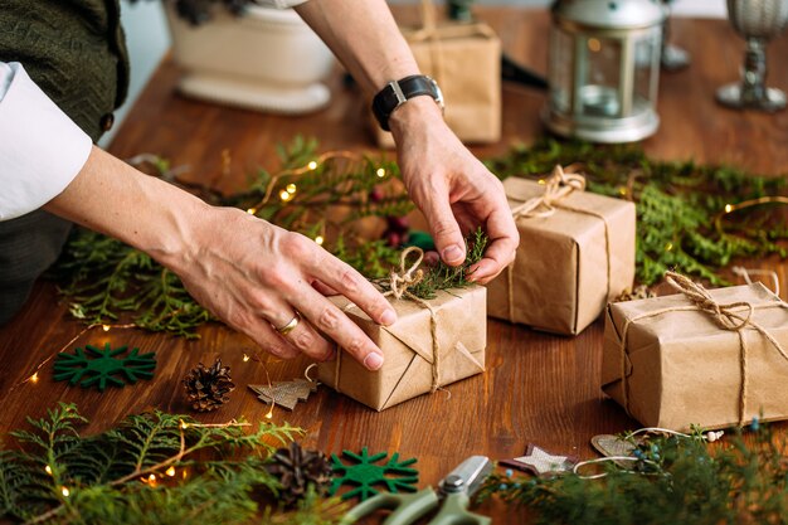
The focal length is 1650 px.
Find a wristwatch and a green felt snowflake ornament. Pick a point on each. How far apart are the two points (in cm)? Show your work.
Wristwatch: at (403, 96), depth: about 144.3 cm
Green felt snowflake ornament: at (103, 366), depth: about 136.9 cm
Gap in the image plane: about 34.1 cm
Depth gap = 144.3 - 136.9 = 7.4 cm
Straight-line distance = sqrt(gap in the image plane^2 + depth gap^2) = sqrt(34.1^2 + 7.4^2) = 34.9 cm
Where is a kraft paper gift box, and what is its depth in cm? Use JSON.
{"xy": [414, 349], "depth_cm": 129.2}
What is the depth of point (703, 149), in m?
1.797
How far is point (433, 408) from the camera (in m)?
1.316
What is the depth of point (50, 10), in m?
1.434
